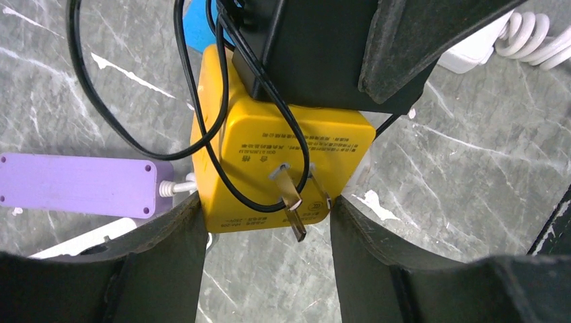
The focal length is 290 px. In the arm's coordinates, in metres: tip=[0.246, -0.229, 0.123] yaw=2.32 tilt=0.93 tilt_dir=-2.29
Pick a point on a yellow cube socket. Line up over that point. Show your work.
Yellow cube socket: pixel (254, 142)
Where the gripper would land: (272, 197)
Error right in the picture ≈ 0.003 m
Error up in the picture ≈ 0.021 m
Picture right, in the arm's axes = (cos(yaw), sin(yaw)) = (cos(2.32), sin(2.32)) = (-0.681, 0.732)
Picture up, in the arm's axes = (-sin(yaw), cos(yaw)) = (-0.732, -0.681)
Move = error right × picture right + error up × picture up = 0.003 × (-0.681, 0.732) + 0.021 × (-0.732, -0.681) = (-0.017, -0.012) m
Goal = tip + move = (0.246, -0.229) + (-0.017, -0.012) = (0.229, -0.241) m
Length of the move = √((-0.017)² + (-0.012)²) = 0.021 m
Already lined up (within 0.02 m)? 0.021 ≥ 0.02, so no
